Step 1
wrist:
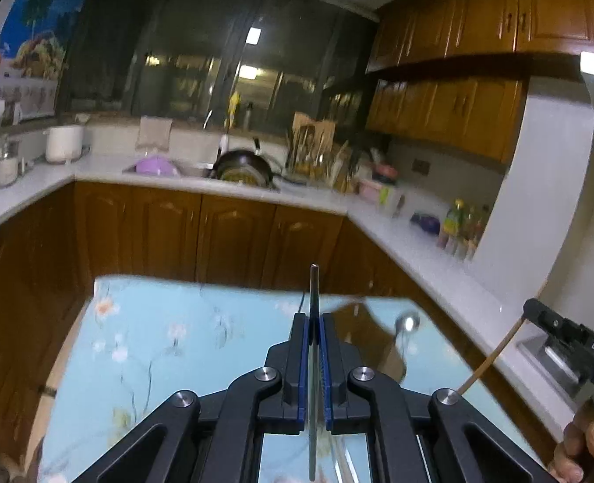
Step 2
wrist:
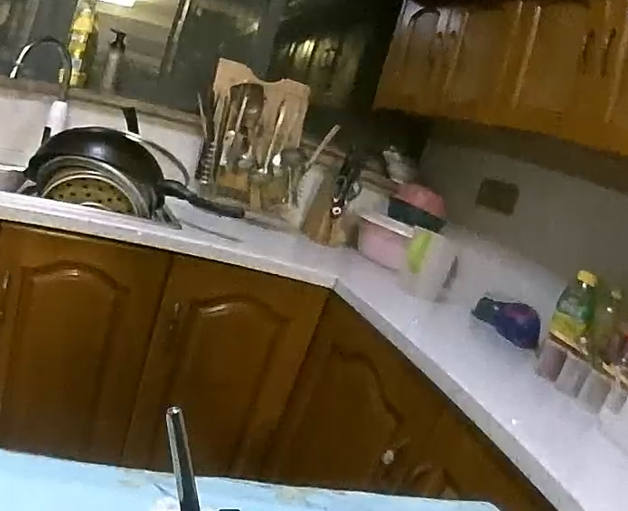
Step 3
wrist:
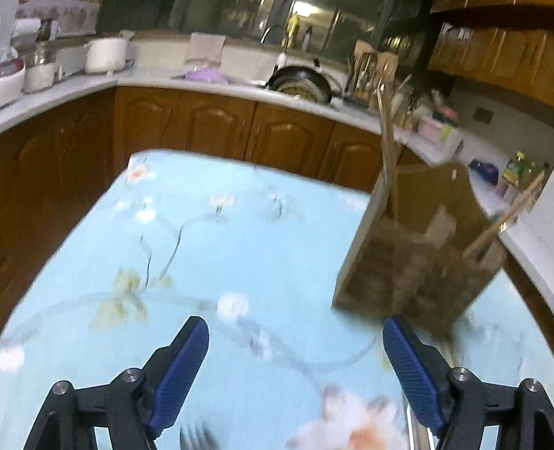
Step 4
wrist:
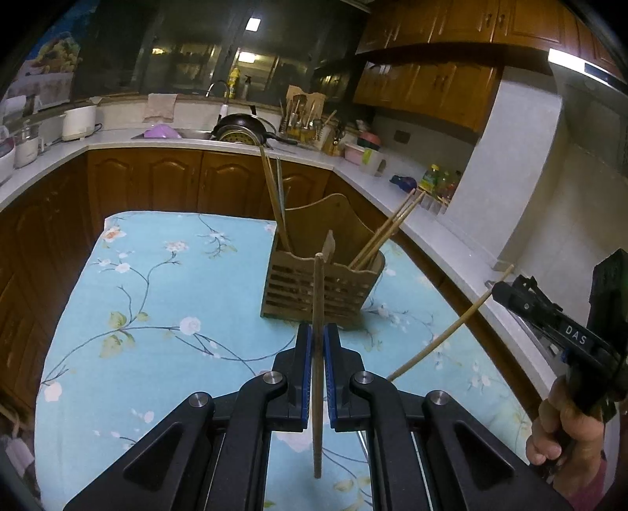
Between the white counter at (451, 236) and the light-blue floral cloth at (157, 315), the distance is 0.994 m.
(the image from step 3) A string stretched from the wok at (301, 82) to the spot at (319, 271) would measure 1.079 m.
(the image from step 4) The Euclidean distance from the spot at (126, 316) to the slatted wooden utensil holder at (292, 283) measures 0.245 m.
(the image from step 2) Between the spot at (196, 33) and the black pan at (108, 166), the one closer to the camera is the black pan at (108, 166).
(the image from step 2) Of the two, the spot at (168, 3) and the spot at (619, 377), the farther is the spot at (168, 3).
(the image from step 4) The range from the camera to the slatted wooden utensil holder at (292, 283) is 0.317 m.
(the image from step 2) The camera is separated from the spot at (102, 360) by 1.092 m.
